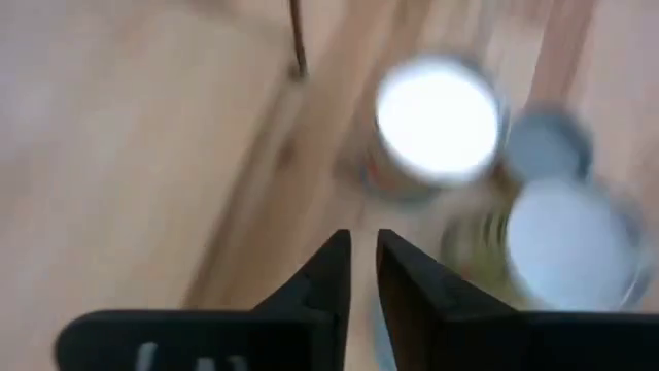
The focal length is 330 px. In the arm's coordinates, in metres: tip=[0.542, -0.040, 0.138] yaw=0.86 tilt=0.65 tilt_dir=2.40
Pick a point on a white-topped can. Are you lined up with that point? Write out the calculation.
White-topped can: at (438, 117)
Going straight down, the gripper lands at: (348, 263)
Error right in the picture ≈ 0.043 m
Error up in the picture ≈ 0.069 m
Picture right, in the arm's axes = (cos(yaw), sin(yaw)) = (cos(0.86), sin(0.86)) = (0.652, 0.758)
Picture up, in the arm's axes = (-sin(yaw), cos(yaw)) = (-0.758, 0.652)
Move = error right × picture right + error up × picture up = 0.043 × (0.652, 0.758) + 0.069 × (-0.758, 0.652) = (-0.024, 0.078) m
Goal = tip + move = (0.542, -0.040) + (-0.024, 0.078) = (0.518, 0.038) m
Length of the move = √((-0.024)² + 0.078²) = 0.082 m
Lined up (within 0.02 m)? 0.082 ≥ 0.02, so no
